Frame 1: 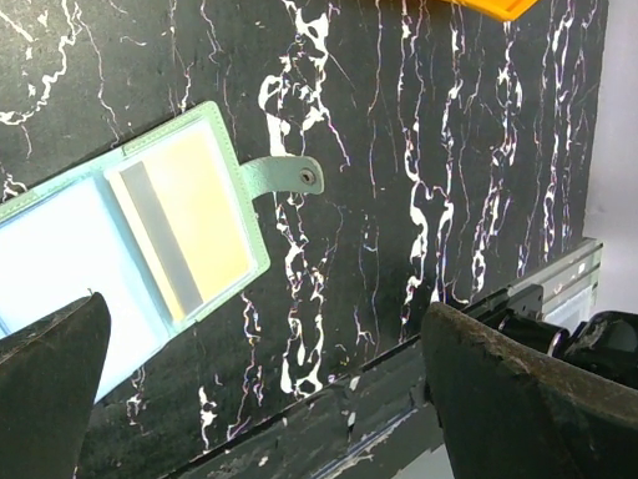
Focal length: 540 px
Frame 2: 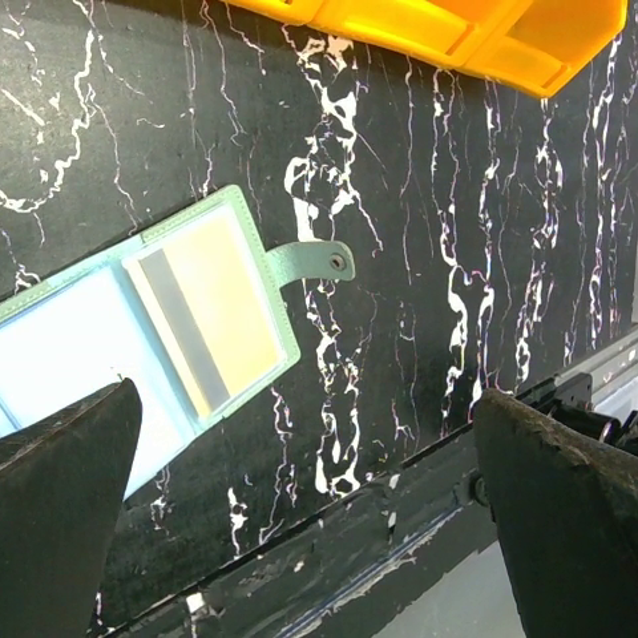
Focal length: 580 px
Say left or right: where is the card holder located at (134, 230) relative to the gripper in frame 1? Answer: Left.
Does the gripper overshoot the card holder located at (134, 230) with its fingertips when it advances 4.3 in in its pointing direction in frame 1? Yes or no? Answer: Yes.
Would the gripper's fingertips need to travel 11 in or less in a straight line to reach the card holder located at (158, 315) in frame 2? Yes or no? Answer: Yes.
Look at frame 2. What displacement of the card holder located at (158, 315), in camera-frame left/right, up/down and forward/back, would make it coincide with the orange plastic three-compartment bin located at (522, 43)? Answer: 7.9 in right, then 6.7 in up, then 3.8 in forward.
